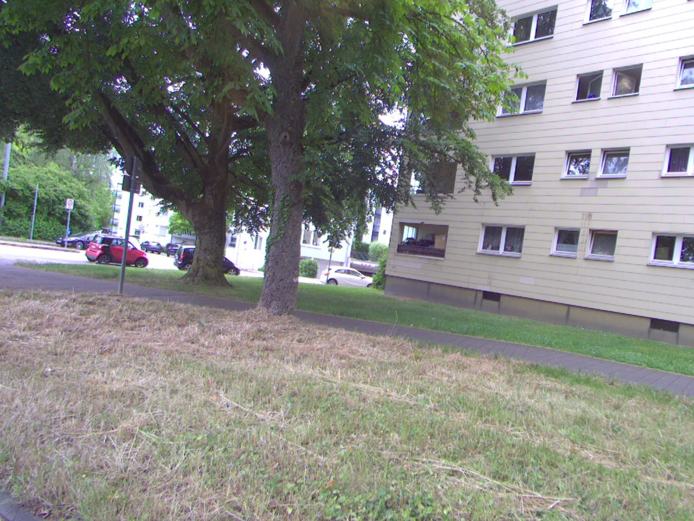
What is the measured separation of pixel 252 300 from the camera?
13450mm

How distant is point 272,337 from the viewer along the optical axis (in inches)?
269

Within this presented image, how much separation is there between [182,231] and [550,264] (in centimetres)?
5640

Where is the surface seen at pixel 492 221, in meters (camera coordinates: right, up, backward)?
(5.71, 1.47, -18.69)

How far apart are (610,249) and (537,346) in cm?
736

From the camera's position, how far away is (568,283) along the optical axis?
53.0 ft

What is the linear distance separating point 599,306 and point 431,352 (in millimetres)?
10646

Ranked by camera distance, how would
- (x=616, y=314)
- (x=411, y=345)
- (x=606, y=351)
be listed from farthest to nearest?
(x=616, y=314) → (x=606, y=351) → (x=411, y=345)

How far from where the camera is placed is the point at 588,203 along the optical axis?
15.9m

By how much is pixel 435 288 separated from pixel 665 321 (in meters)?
8.81

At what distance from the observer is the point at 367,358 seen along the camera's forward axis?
19.5 ft

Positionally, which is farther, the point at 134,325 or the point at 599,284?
the point at 599,284

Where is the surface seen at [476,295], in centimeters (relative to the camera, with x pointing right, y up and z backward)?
(517, -134, -1887)

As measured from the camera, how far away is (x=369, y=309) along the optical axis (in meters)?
14.6

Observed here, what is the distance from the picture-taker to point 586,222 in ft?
52.3

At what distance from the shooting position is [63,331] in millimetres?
5926

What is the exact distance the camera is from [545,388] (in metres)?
5.59

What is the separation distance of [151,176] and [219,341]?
10.5 meters

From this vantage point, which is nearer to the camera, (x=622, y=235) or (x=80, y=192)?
(x=622, y=235)

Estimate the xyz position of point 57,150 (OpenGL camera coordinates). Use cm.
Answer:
(-988, 362, -1800)

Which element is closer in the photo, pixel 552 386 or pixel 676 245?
pixel 552 386

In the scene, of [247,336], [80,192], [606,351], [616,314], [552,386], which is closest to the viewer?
[552,386]

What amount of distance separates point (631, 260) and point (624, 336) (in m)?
2.55
